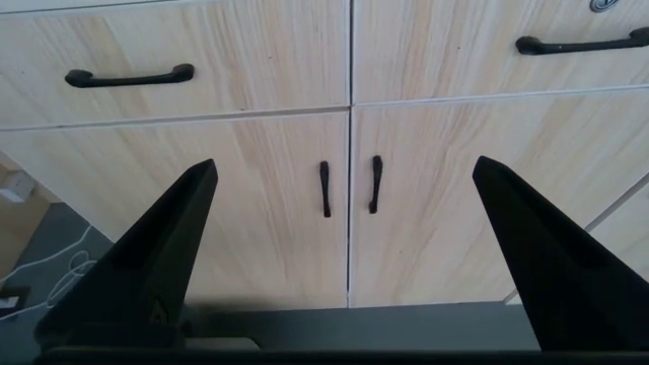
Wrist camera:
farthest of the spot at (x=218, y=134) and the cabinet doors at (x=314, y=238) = The cabinet doors at (x=314, y=238)
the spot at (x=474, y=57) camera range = 37.3 centimetres
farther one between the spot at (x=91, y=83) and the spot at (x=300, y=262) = The spot at (x=300, y=262)
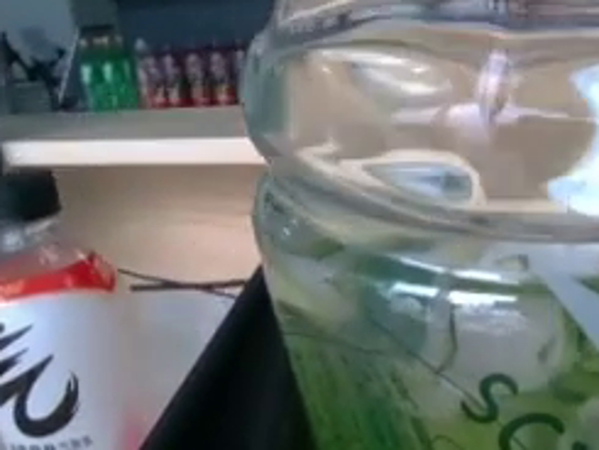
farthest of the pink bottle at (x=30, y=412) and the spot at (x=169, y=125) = The spot at (x=169, y=125)
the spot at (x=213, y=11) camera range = 227.5 centimetres
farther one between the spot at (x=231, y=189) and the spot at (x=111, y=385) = The spot at (x=231, y=189)
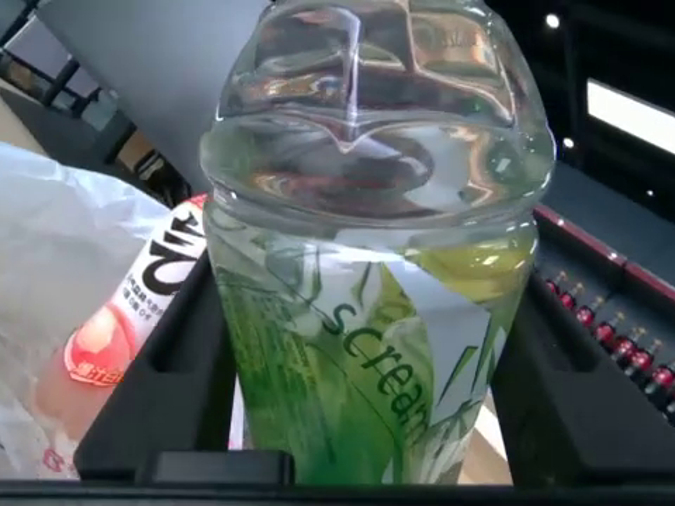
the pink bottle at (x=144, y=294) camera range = 27.0 centimetres
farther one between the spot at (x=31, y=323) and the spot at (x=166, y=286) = The spot at (x=31, y=323)
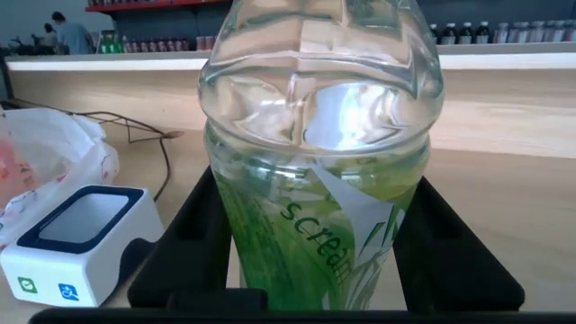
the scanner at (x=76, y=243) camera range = 27.0 centimetres
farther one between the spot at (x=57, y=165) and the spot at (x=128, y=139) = The spot at (x=128, y=139)
